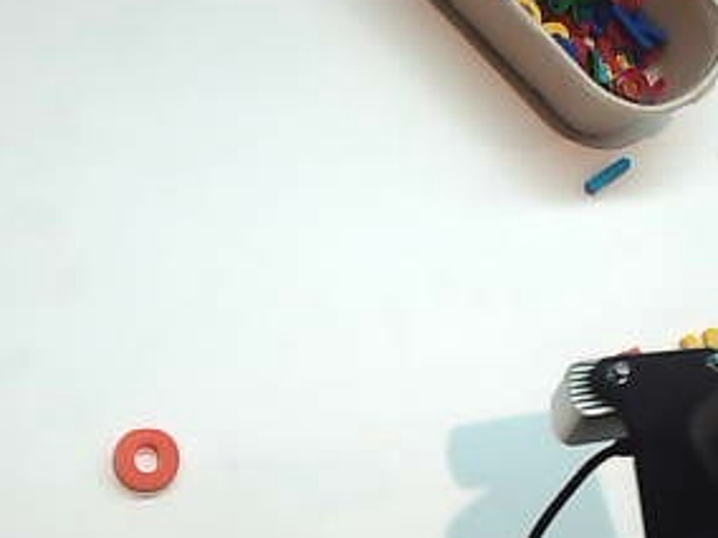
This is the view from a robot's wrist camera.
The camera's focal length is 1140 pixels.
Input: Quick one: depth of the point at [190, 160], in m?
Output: Roughly 0.525 meters.
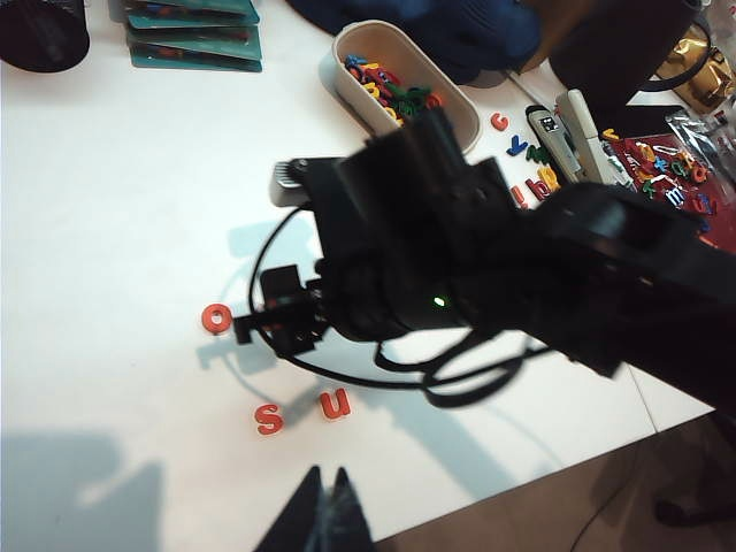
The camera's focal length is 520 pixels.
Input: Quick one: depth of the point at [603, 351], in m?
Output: Roughly 0.203 meters.
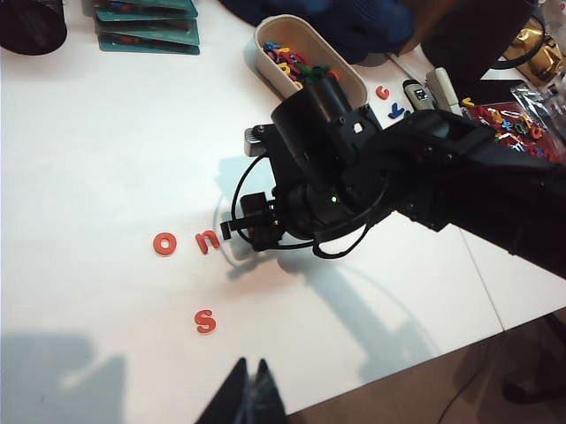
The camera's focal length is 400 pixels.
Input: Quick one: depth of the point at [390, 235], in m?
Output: Roughly 0.570 meters.
